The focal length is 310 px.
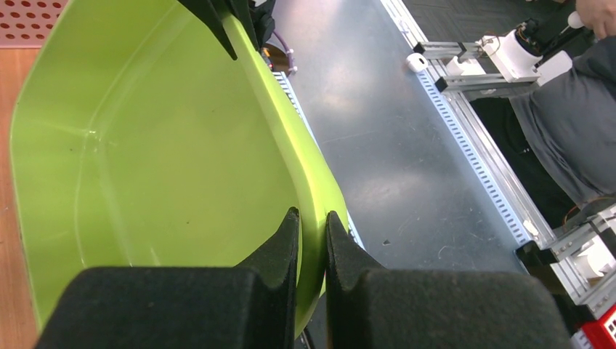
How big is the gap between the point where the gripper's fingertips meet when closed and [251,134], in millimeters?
88

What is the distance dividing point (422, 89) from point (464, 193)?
0.228 metres

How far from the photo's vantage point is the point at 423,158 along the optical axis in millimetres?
560

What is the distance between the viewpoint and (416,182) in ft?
1.743

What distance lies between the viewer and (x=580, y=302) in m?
0.541

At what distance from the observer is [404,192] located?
0.514 m

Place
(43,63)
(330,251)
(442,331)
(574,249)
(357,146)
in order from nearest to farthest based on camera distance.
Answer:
1. (442,331)
2. (330,251)
3. (43,63)
4. (357,146)
5. (574,249)

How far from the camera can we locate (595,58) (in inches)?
25.28

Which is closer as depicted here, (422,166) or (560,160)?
(422,166)

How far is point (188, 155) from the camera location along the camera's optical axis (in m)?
0.238

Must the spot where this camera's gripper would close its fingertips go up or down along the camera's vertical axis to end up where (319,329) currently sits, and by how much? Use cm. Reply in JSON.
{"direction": "down", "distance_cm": 17.0}

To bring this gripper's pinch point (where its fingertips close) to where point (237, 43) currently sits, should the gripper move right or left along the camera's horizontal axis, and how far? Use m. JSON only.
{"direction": "left", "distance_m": 0.041}

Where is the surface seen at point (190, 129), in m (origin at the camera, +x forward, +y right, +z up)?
(0.238, -0.094, 0.036)

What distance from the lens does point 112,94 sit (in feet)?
0.915

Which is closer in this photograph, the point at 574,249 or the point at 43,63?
the point at 43,63

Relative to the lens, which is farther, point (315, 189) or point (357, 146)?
point (357, 146)

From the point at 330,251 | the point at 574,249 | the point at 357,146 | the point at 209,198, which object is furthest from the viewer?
the point at 574,249

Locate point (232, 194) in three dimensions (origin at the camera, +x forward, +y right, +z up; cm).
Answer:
(21.8, -5.7, -1.2)

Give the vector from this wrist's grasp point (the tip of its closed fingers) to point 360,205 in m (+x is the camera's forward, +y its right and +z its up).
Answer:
(0.324, 0.072, -0.023)

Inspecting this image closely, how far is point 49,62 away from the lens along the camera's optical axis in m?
0.249

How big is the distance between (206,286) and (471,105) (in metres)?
0.757

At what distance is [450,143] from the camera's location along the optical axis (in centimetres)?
60.1

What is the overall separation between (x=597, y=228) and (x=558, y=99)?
287mm

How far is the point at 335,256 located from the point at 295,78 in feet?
1.567

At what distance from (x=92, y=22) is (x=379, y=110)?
439mm

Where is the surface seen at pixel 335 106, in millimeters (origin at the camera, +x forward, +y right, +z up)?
(534, 37, 121)

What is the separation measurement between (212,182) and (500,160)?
2.011 ft
